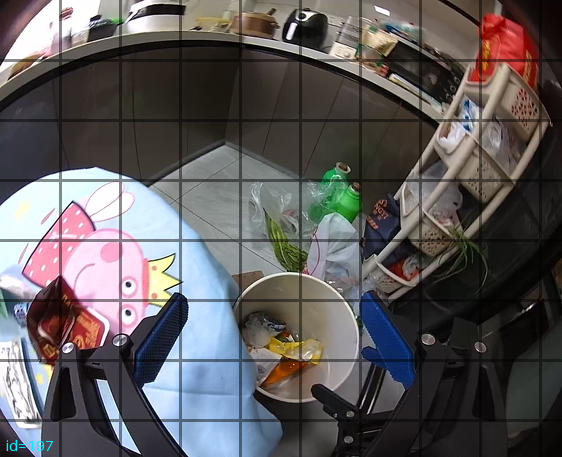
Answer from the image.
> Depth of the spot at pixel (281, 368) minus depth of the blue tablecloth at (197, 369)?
25.1 cm
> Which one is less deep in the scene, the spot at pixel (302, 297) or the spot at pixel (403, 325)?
The spot at pixel (403, 325)
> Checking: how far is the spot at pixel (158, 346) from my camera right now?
7.2 cm
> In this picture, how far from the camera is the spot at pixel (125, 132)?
65.1 cm
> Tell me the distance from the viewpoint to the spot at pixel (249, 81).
100.0 cm
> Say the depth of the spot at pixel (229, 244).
89.3 cm
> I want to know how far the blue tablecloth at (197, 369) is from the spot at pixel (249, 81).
131.9 cm
